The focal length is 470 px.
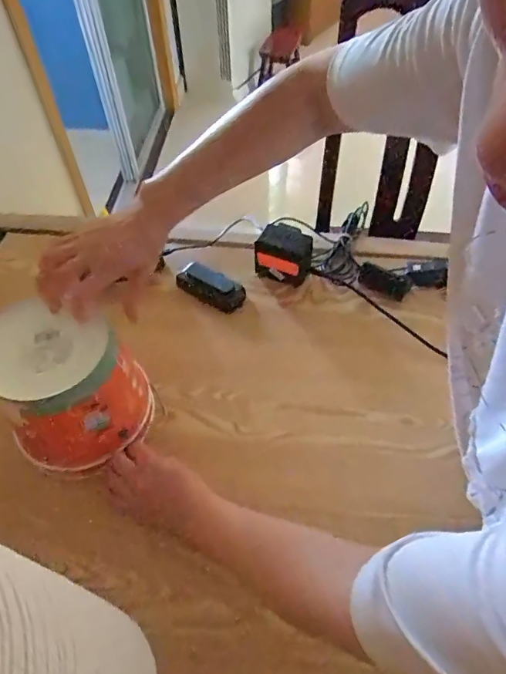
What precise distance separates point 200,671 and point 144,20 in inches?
98.78

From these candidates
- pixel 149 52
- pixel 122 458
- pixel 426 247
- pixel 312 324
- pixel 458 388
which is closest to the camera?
pixel 458 388

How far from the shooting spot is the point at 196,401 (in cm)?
59.9

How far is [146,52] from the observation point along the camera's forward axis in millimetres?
2262

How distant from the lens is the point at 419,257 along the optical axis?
0.740 meters

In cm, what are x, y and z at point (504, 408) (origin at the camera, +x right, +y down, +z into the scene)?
(15.8, 4.5, 29.4)

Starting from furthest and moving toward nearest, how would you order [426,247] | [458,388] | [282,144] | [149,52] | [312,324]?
[149,52]
[426,247]
[312,324]
[282,144]
[458,388]

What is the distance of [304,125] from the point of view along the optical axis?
48.2 centimetres

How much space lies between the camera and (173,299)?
69.3 centimetres

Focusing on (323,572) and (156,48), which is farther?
(156,48)

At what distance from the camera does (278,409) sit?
60.3 centimetres

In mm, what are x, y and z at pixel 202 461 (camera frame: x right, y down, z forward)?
(-61, 151, 566)

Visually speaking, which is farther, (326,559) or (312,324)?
(312,324)

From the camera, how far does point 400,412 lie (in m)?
0.598

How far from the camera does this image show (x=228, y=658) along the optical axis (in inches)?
17.69

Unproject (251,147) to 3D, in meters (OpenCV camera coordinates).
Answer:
(-0.001, -0.198, 0.490)

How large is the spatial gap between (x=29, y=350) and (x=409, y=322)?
0.508 m

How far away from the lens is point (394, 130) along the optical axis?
0.411m

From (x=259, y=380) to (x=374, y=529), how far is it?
227mm

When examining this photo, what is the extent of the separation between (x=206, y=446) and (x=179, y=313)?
204 millimetres

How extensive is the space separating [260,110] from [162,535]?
0.464 m

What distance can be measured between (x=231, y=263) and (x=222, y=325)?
11.7cm

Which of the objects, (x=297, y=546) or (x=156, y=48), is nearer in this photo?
(x=297, y=546)
